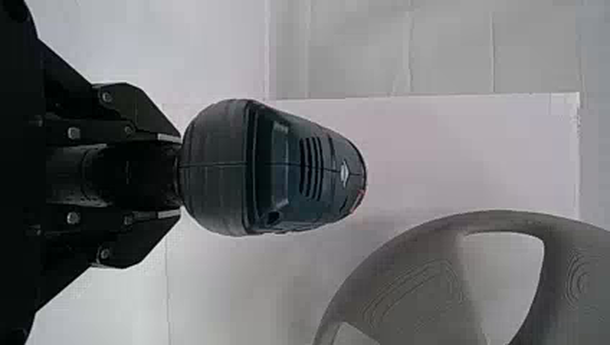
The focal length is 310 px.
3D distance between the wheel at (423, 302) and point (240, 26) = 24 in
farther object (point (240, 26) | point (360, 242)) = Point (240, 26)
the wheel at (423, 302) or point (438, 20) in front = The wheel at (423, 302)
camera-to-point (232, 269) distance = 12 in
